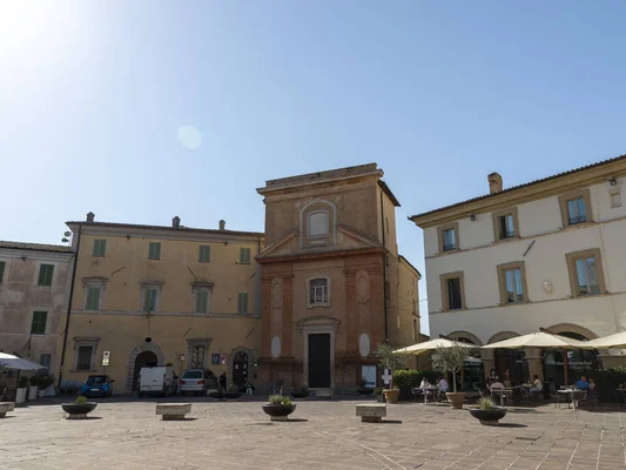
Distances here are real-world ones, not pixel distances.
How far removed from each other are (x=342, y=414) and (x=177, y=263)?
19.7 metres

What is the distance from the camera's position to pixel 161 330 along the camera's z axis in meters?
31.1

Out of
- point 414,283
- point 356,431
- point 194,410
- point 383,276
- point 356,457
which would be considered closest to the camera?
point 356,457

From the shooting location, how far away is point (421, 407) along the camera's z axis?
17797 mm

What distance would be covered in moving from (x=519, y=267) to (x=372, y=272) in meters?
8.84

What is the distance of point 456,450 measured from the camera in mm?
8466

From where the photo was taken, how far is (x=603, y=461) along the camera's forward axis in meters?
7.35

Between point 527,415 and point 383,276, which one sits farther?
point 383,276

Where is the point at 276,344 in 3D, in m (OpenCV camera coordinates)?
(-2.17, 6.58, 29.44)

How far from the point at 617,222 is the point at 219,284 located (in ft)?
75.2

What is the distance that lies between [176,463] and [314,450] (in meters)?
2.39

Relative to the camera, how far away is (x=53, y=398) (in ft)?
86.9

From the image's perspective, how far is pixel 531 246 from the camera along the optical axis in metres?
21.6

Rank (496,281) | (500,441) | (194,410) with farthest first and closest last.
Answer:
(496,281)
(194,410)
(500,441)

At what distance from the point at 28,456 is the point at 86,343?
23571mm

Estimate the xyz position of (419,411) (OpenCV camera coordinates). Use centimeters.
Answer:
(350, 579, 1599)

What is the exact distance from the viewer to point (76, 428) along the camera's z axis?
12562 millimetres

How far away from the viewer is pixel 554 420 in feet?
42.0

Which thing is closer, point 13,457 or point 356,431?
point 13,457

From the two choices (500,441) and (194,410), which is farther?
(194,410)

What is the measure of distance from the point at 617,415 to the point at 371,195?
18753mm

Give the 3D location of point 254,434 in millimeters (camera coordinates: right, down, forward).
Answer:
(-1299, 4415, 10911)

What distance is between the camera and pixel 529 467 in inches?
276
